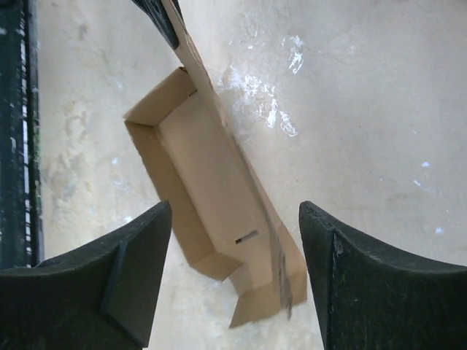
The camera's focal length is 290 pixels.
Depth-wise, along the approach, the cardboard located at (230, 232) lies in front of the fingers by 7.7 cm.
